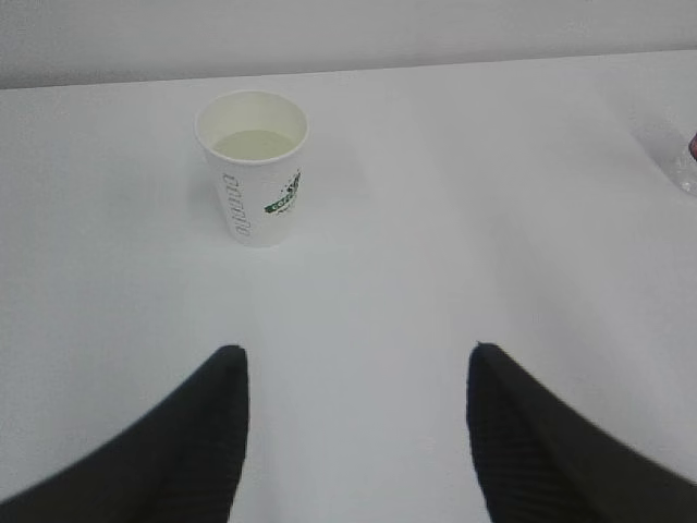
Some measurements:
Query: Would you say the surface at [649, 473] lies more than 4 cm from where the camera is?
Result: yes
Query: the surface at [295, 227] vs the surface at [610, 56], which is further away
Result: surface at [610, 56]
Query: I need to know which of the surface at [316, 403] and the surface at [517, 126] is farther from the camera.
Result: surface at [517, 126]
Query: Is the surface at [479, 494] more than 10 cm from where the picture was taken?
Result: yes
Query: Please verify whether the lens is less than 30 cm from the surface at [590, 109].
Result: no
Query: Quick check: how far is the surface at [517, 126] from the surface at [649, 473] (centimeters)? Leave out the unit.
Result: 57.6
